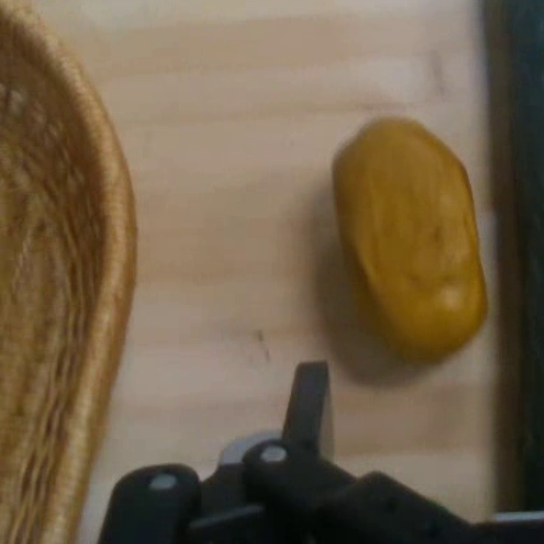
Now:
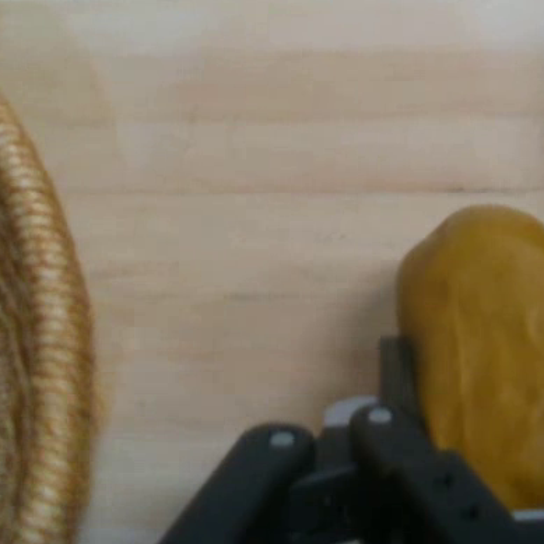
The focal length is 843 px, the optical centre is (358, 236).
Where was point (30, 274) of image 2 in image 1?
[97, 146]
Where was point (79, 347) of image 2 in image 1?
[130, 188]
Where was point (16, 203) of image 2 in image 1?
[83, 106]
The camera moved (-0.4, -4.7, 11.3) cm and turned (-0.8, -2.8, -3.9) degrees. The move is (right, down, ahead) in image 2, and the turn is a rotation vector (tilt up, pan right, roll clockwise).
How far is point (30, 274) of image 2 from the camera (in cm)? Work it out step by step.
In image 1: (97, 146)
Lens distortion: small
With the camera's turn undone = (97, 146) rotated by (0.8, 2.8, 3.9) degrees = (148, 119)
Disparity in y = 119 - 274 = -155 px
Pixels from centre = 119 - 236 = -117 px
Depth = (focal length × move down - pixels from centre × move ahead) / disparity = (843 × (-4.7) - (-117) × 11.3) / (-155) = (-3962.1 - (-1322.1)) / (-155) = -2640 / (-155) = 17.0 cm
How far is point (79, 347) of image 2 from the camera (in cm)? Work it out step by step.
In image 1: (130, 188)
Lens distortion: small
With the camera's turn undone = (130, 188) rotated by (0.8, 2.8, 3.9) degrees = (178, 163)
Disparity in y = 163 - 347 = -184 px
Pixels from centre = 163 - 236 = -73 px
Depth = (focal length × move down - pixels from centre × move ahead) / disparity = (843 × (-4.7) - (-73) × 11.3) / (-184) = (-3962.1 - (-824.9)) / (-184) = -3137.2 / (-184) = 17.1 cm
